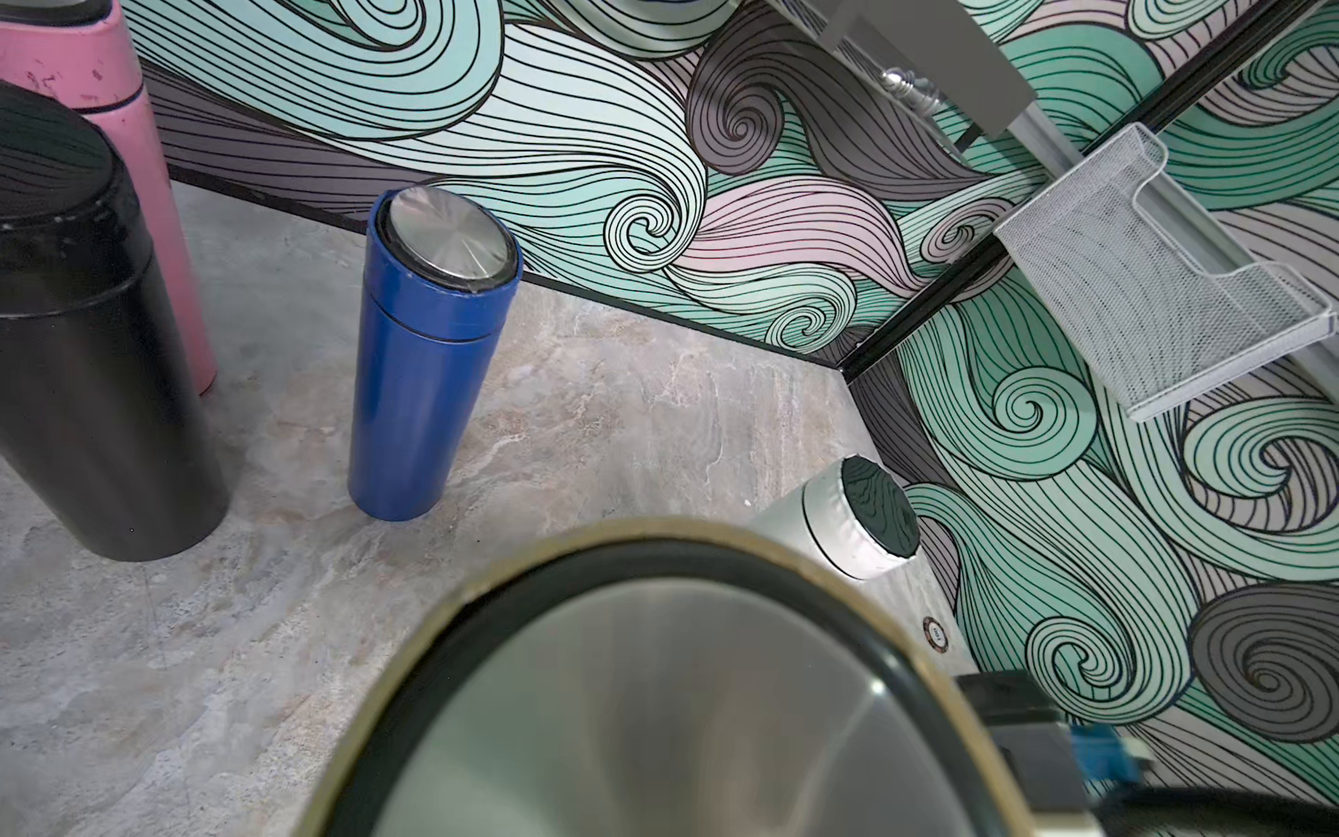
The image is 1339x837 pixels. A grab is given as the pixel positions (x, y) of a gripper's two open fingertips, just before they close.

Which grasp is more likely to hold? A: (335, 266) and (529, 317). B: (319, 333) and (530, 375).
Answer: A

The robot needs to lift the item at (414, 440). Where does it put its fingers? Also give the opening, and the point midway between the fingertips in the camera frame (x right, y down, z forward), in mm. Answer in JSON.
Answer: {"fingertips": [[338, 253], [530, 317]], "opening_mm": 85, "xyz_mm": [-105, -62, 226]}

